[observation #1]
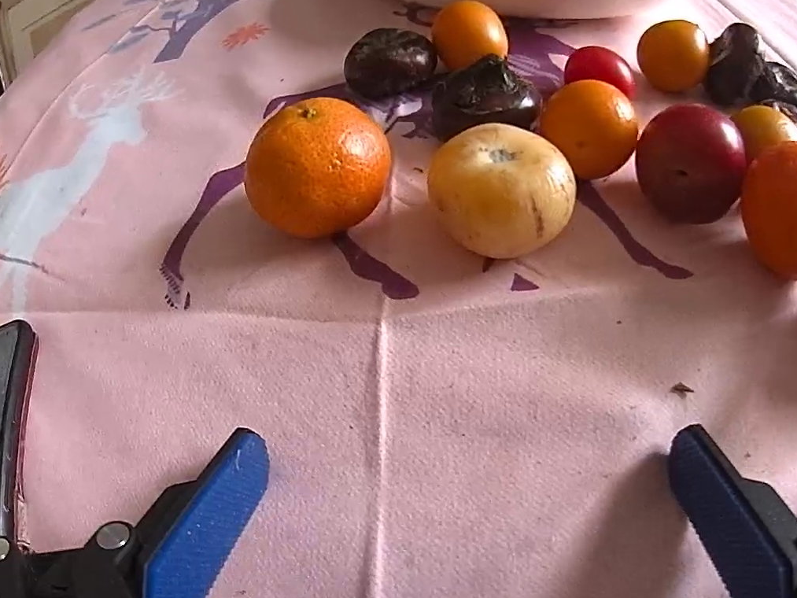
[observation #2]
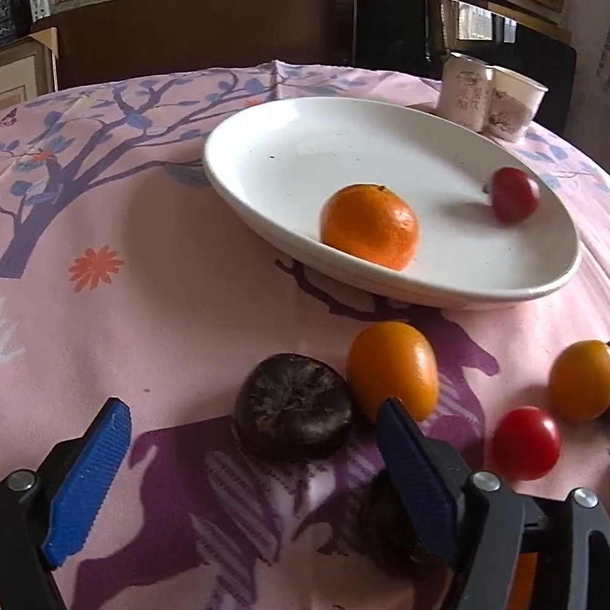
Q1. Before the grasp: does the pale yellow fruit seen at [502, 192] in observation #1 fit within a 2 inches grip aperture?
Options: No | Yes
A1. Yes

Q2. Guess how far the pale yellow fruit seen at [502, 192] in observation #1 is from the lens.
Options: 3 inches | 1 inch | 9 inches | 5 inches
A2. 5 inches

